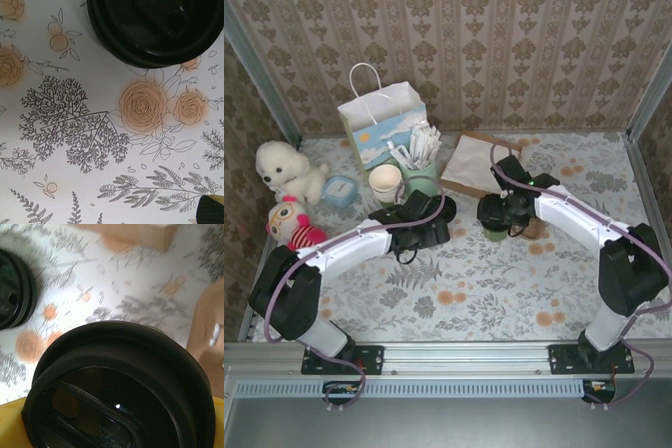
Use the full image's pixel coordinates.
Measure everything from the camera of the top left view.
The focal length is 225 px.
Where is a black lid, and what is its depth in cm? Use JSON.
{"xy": [159, 21], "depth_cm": 15.0}
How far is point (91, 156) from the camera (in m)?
0.166
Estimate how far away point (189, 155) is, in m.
0.184
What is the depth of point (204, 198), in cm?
9.0
